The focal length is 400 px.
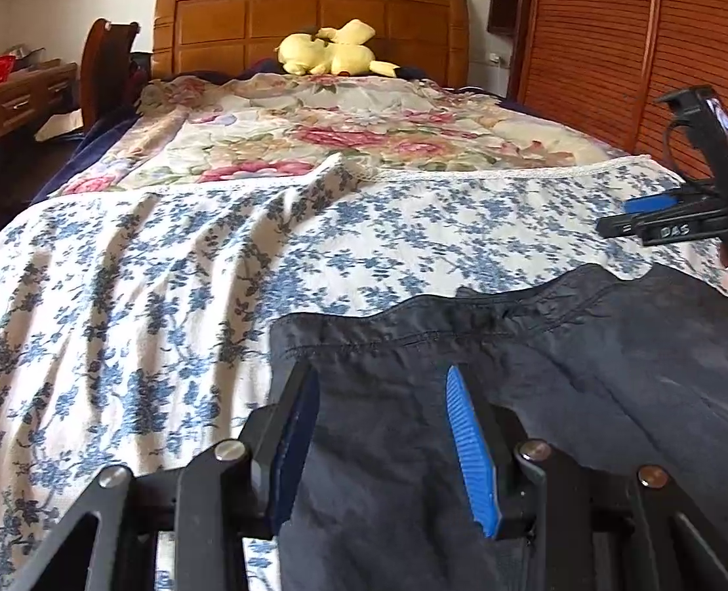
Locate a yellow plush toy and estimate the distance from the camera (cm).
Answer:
(334,51), 137.9 cm

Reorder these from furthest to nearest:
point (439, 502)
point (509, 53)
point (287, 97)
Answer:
point (509, 53) > point (287, 97) > point (439, 502)

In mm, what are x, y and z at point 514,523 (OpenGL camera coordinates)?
(27, -42, -62)

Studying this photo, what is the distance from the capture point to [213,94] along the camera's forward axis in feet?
3.904

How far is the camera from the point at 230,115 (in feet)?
3.296

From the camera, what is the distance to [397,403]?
0.795 ft

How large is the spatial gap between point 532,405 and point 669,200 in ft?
0.716

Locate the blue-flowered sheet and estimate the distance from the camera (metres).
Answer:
(140, 293), 0.351 metres

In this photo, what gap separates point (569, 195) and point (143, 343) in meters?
0.697

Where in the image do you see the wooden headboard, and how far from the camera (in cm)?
(311,12), 140.0 cm

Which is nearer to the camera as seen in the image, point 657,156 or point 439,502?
point 439,502

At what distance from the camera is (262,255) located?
428mm

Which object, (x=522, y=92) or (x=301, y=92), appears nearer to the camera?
(x=301, y=92)

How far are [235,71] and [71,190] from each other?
3.685 ft

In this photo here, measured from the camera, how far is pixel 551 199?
62.2 centimetres

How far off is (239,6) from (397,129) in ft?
3.420

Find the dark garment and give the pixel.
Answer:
(619, 398)

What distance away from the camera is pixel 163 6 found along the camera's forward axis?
48.23 inches

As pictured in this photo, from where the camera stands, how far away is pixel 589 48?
1.046 m

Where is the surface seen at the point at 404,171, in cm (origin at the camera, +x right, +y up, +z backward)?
(7.0, 21.3, -66.9)

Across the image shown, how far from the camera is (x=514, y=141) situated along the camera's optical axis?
95.4 centimetres
